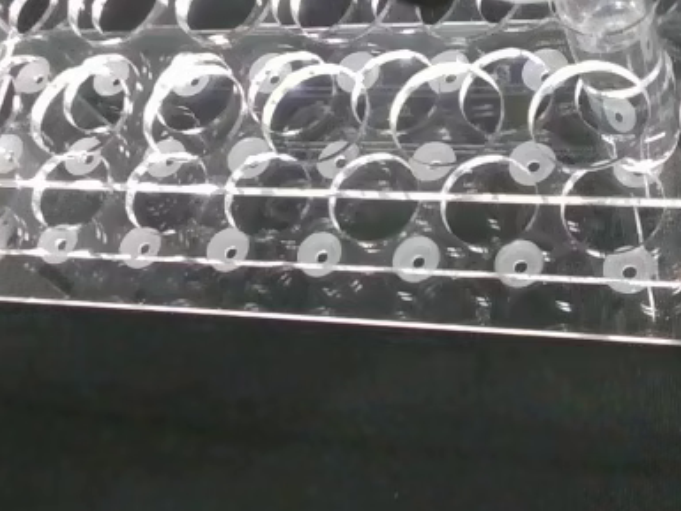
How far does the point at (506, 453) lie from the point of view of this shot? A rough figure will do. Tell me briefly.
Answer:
Looks like 22 centimetres.
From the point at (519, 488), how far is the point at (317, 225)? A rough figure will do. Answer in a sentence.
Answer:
The distance is about 8 centimetres.
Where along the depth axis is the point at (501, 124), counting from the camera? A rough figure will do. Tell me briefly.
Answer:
Maybe 25 centimetres.
